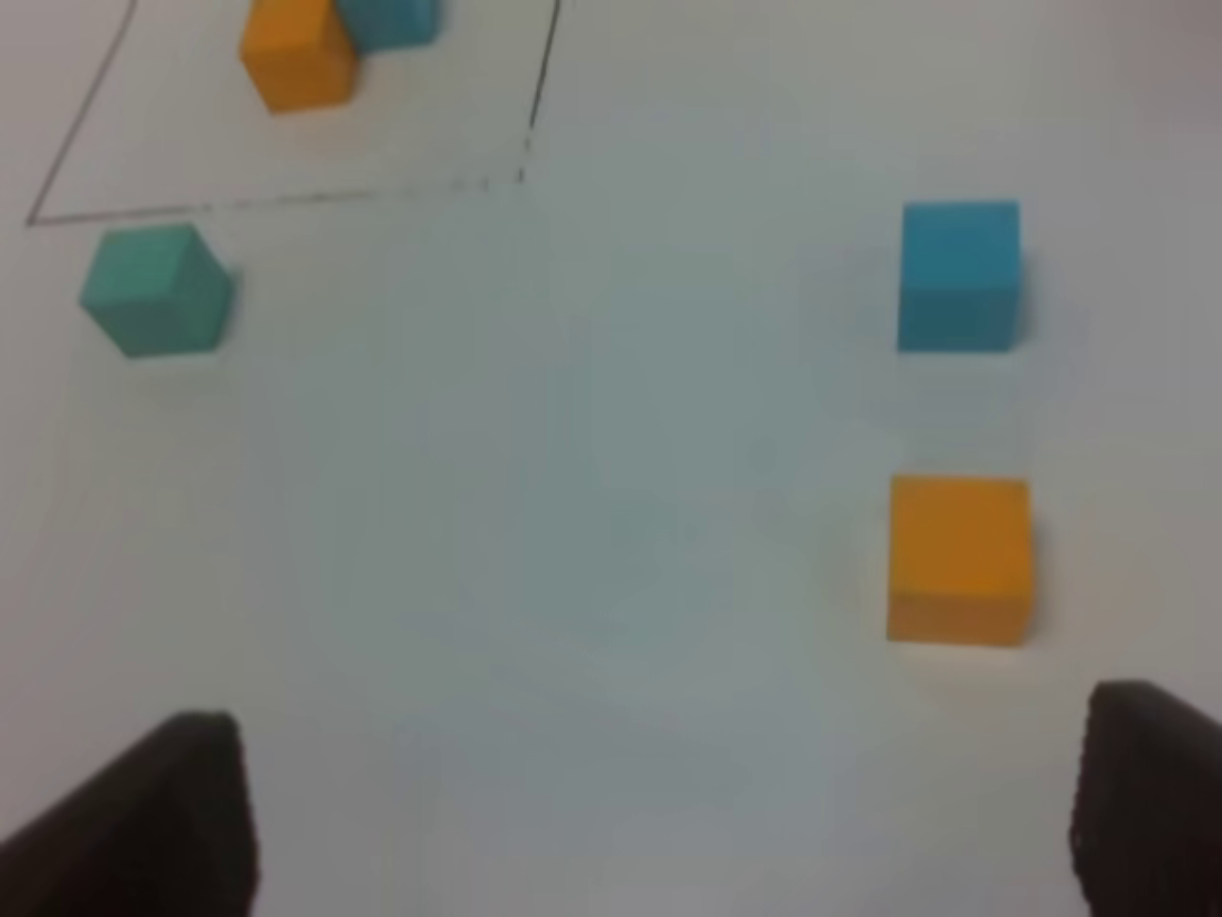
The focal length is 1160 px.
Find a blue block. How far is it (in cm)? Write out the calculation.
Pixel: (959, 277)
Edge pixels: (959, 350), (963, 203)
Apparent span = sqrt((963 - 959)^2 + (350 - 203)^2) = 147 px
Actual span: about 5.2 cm
Distance = focal length * actual span / apparent span = 1160 * 5.2 / 147 = 41.0 cm
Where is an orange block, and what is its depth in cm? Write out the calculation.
Pixel: (959, 558)
Edge pixels: (959, 645), (965, 479)
Apparent span = sqrt((965 - 959)^2 + (645 - 479)^2) = 166 px
Actual span: about 5.1 cm
Distance = focal length * actual span / apparent span = 1160 * 5.1 / 166 = 35.6 cm
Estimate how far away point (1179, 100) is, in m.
0.48
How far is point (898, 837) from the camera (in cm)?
33.6
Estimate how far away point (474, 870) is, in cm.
35.0
